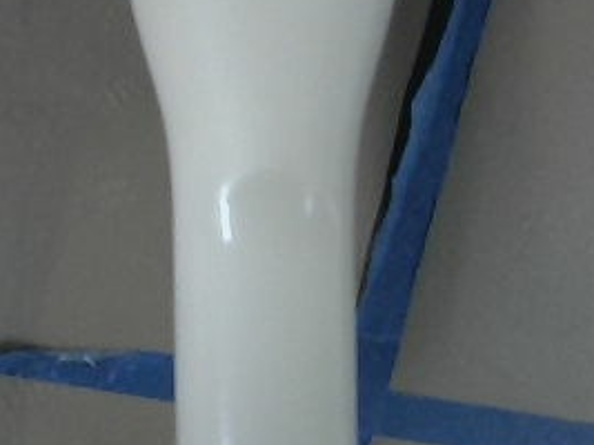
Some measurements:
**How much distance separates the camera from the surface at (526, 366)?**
Approximately 201 mm.

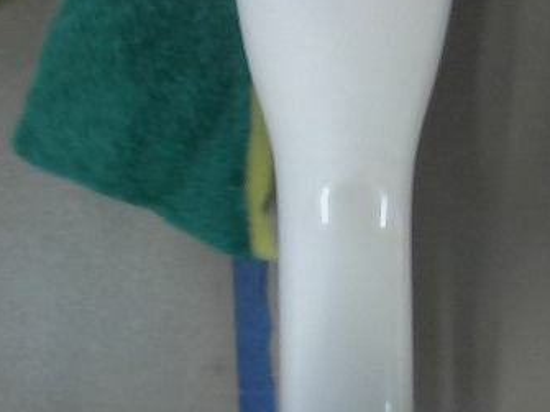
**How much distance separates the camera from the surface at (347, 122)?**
Approximately 125 mm.

